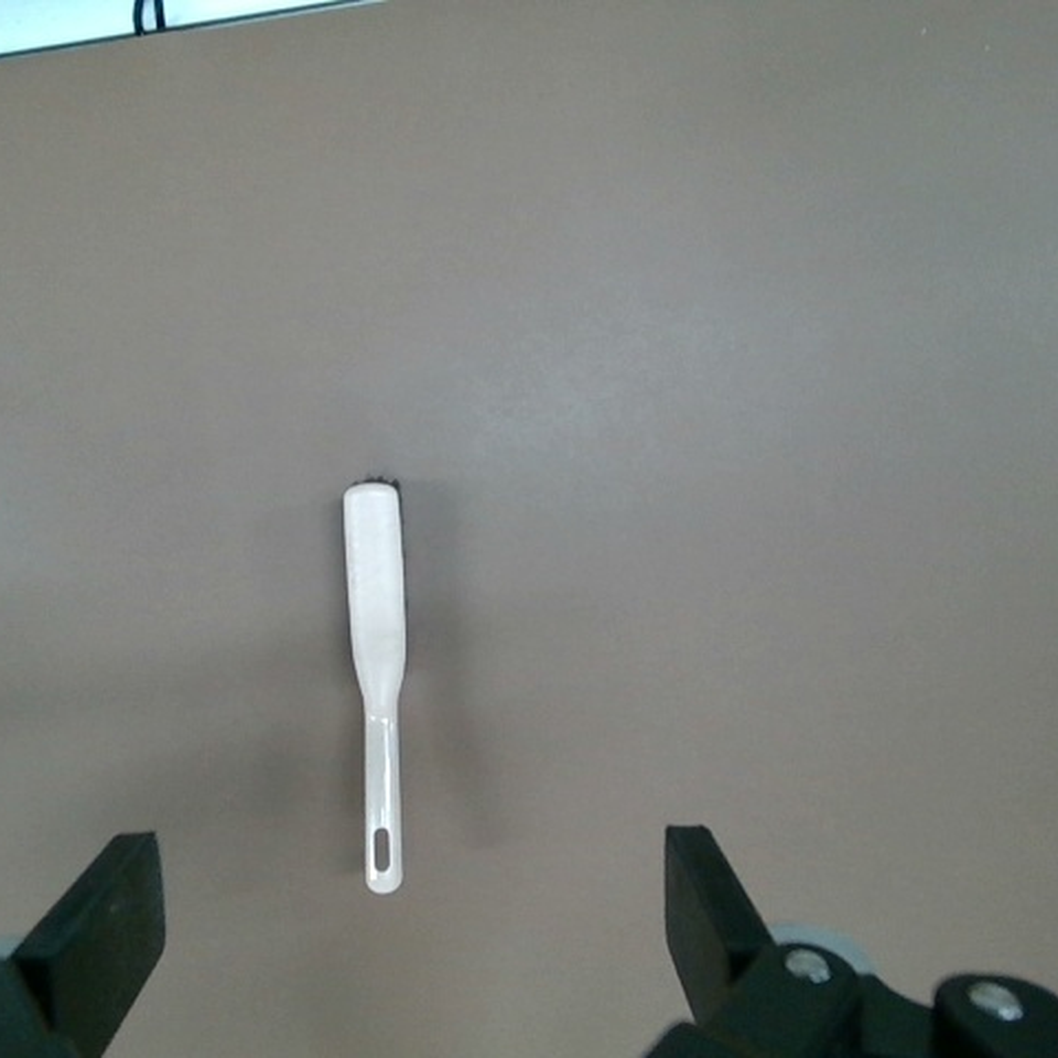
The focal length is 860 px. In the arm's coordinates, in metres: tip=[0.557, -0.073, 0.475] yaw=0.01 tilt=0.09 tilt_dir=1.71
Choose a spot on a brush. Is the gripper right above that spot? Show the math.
Brush: at (378, 662)
Where the gripper would land: (458, 594)
Error right in the picture ≈ -0.053 m
Error up in the picture ≈ -0.038 m
Picture right, in the arm's axes = (cos(yaw), sin(yaw)) = (cos(0.01), sin(0.01)) = (1.000, 0.010)
Picture up, in the arm's axes = (-sin(yaw), cos(yaw)) = (-0.010, 1.000)
Move = error right × picture right + error up × picture up = -0.053 × (1.000, 0.010) + (-0.038) × (-0.010, 1.000) = (-0.053, -0.039) m
Target = tip + move = (0.557, -0.073) + (-0.053, -0.039) = (0.504, -0.112) m
Length of the move = √((-0.053)² + (-0.039)²) = 0.066 m
Lined up (within 0.02 m)? 0.066 ≥ 0.02, so no
